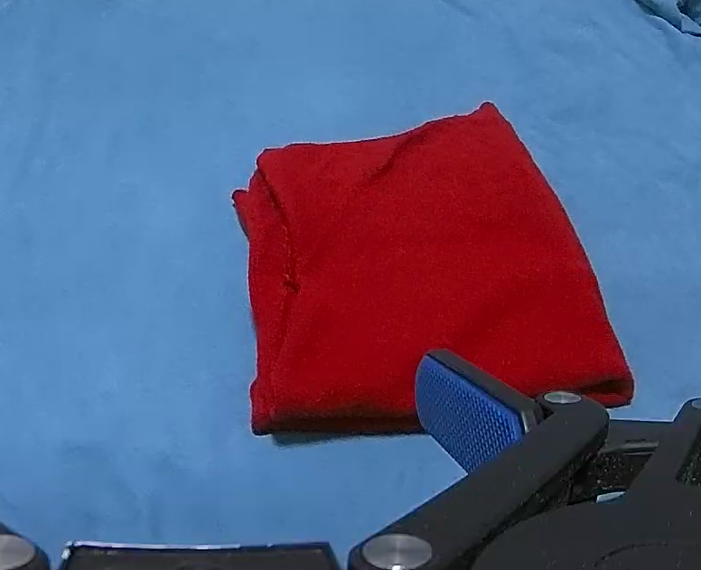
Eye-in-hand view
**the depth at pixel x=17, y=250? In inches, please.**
18

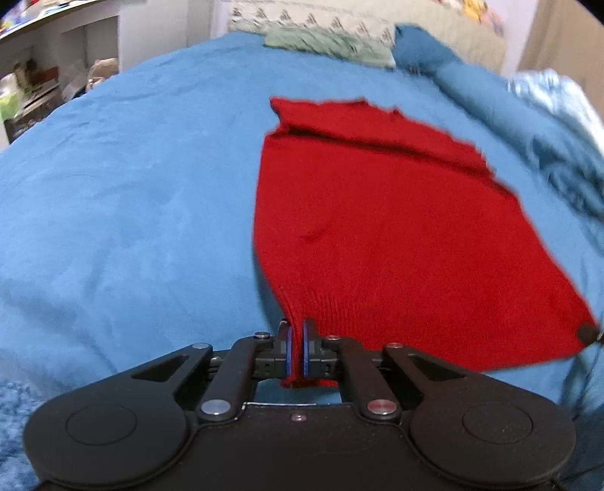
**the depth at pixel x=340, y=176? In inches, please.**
12

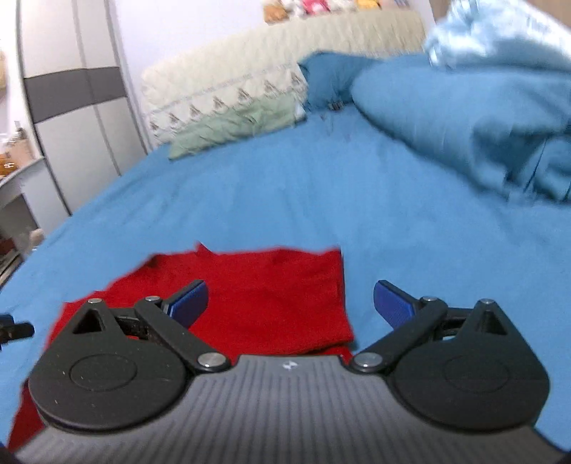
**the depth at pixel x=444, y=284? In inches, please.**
9

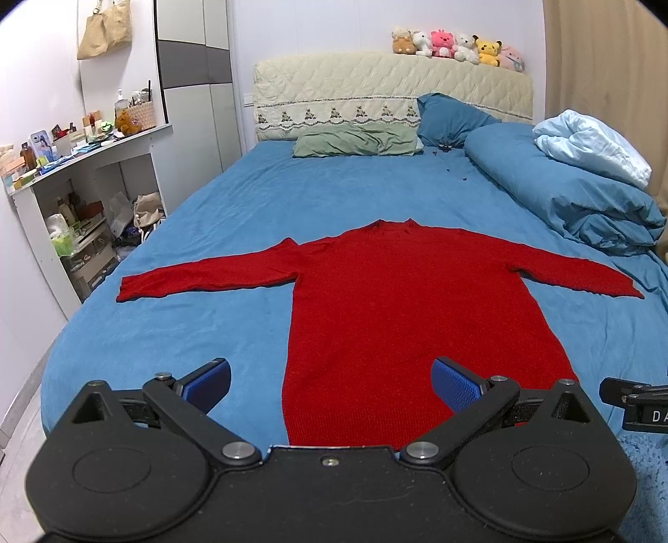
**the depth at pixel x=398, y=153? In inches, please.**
55

